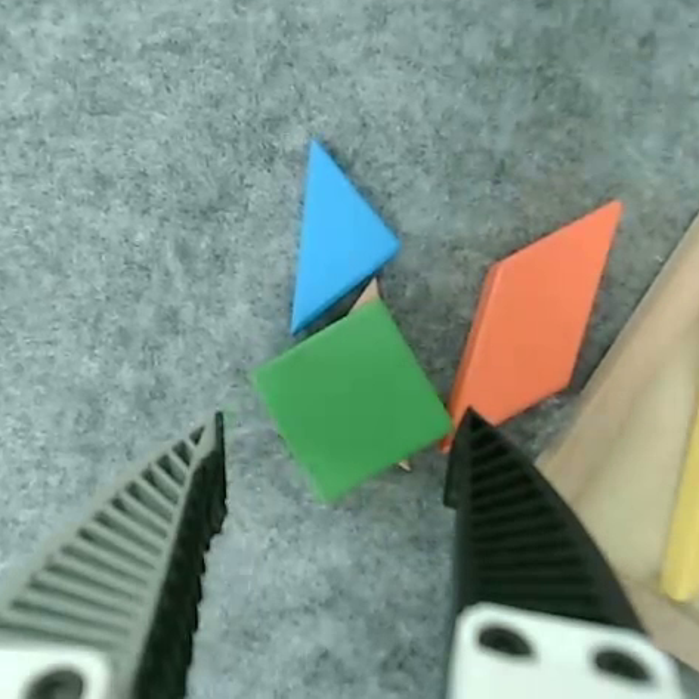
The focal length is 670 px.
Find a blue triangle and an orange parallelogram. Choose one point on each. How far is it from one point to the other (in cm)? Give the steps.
Blue triangle: pixel (334, 241), depth: about 14.6 cm
Orange parallelogram: pixel (537, 322), depth: about 14.9 cm
Gap across the image: about 4.8 cm
Depth gap = 14.9 - 14.6 = 0.3 cm
Total distance = sqrt(gap across the image^2 + depth gap^2) = sqrt(4.8^2 + 0.3^2) = 4.8 cm
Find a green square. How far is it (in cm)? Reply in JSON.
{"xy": [349, 396], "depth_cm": 14.0}
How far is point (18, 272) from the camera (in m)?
0.15
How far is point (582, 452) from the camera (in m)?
0.16
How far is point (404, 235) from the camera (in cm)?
15.5
